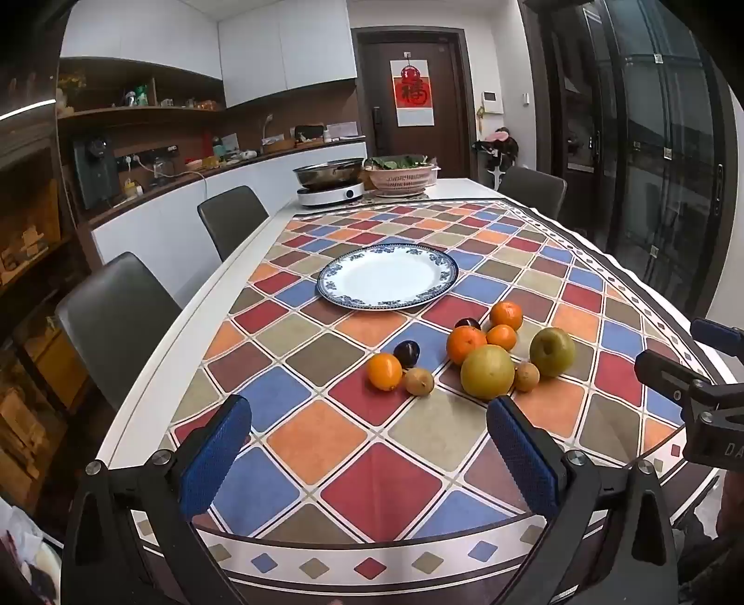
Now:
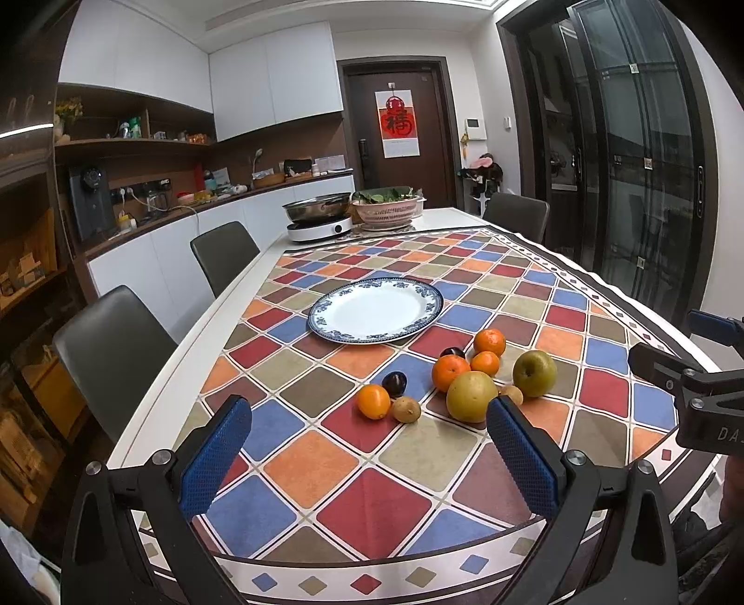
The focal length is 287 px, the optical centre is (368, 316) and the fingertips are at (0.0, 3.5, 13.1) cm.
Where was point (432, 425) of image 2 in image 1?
[445, 399]
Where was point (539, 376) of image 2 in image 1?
[557, 355]
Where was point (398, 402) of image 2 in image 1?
[411, 373]
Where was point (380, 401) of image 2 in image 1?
[391, 371]
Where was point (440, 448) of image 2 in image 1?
[453, 425]
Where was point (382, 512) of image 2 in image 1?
[390, 491]
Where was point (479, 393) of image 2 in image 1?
[496, 370]
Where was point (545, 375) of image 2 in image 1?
[563, 354]
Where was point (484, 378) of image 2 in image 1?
[501, 353]
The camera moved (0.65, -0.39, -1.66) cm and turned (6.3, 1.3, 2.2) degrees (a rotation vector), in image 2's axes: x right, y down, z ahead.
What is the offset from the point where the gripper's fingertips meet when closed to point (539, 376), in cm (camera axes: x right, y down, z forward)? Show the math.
Same point in image 1: (557, 355)
Lens distortion: too large to triangulate
Depth: about 24.2 cm
Right of the camera: about 16.8 cm
Down from the camera: about 5.9 cm
Offset = (right, down, depth) - fingertips = (16.8, 5.9, 24.2) - (0.0, 3.5, 13.1) = (16.8, 2.4, 11.1) cm
Would closing now pinch that exact spot? no
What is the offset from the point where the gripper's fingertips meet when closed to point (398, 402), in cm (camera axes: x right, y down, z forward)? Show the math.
Same point in image 1: (411, 373)
Lens distortion: small
With the camera's turn undone = (411, 373) rotated by (-6.3, -1.3, -2.2) degrees = (408, 405)
Disparity in x = 408 - 398 = 10 px
Pixels from centre = 408 - 368 = 40 px
Depth = (focal length * move right - pixels from centre * move ahead) / disparity = (287 * 0.65 - 40 * (-1.66)) / 10 = (186.55 - (-66.4)) / 10 = 252.95 / 10 = 25.3 cm
Right of the camera: about 2.7 cm
Down from the camera: about 7.9 cm
Offset = (right, down, depth) - fingertips = (2.7, 7.9, 25.3) - (0.0, 3.5, 13.1) = (2.7, 4.4, 12.2) cm
Would closing now pinch that exact spot? no
